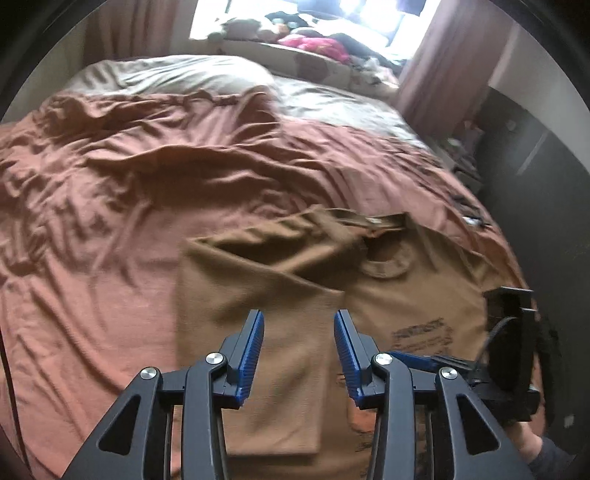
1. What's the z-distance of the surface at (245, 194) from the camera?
29.9cm
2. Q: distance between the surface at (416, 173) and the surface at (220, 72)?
61.7cm
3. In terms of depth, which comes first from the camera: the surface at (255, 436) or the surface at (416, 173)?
The surface at (255, 436)
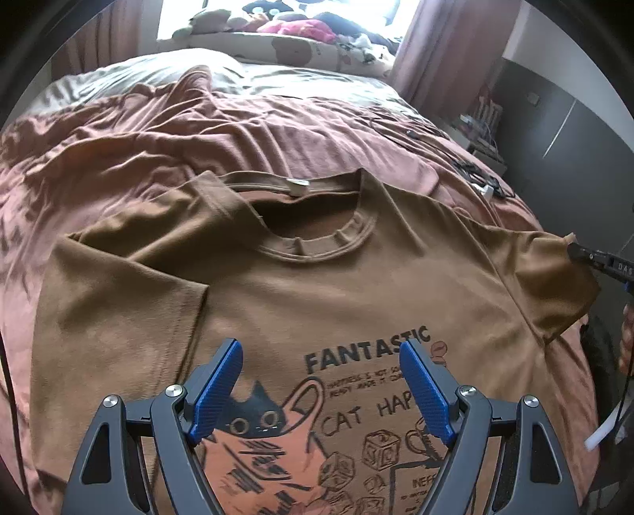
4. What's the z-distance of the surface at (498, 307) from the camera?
23.2cm
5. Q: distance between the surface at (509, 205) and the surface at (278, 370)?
49.3cm
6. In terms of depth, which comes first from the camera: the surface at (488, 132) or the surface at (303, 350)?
The surface at (303, 350)
